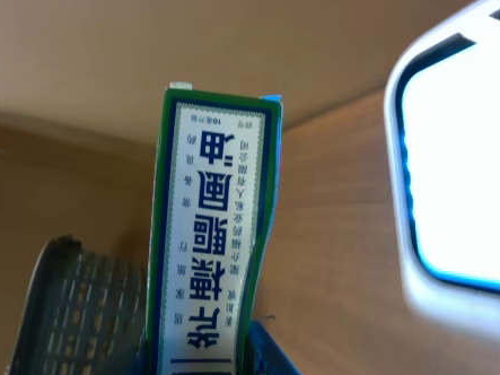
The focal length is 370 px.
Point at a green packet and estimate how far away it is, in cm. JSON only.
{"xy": [219, 140], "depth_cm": 8.0}
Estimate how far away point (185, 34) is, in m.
0.300
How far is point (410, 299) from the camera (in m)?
0.226
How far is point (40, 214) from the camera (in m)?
0.876
